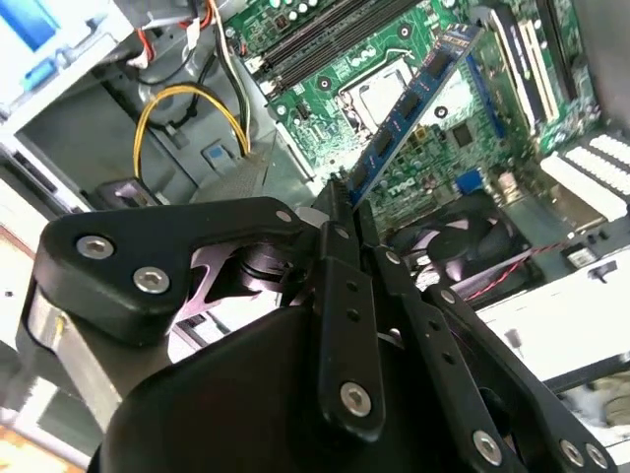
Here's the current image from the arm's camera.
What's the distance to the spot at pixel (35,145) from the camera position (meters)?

0.212 m.

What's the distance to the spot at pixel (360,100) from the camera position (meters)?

0.332 m.

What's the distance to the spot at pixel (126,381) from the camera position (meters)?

0.064 m.

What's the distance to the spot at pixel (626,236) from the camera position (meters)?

0.246 m.

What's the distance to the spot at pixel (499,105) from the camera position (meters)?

0.305 m.

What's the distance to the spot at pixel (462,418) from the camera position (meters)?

0.068 m.

